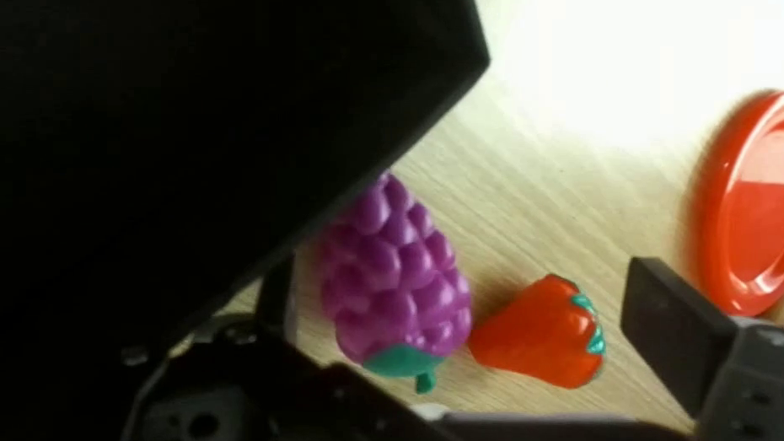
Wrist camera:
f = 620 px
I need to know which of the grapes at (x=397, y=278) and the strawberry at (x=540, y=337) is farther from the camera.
The strawberry sits farther back.

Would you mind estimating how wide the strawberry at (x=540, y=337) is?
I'd put it at 4.1 cm.

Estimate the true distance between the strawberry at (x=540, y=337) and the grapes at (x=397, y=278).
About 8.5 cm.

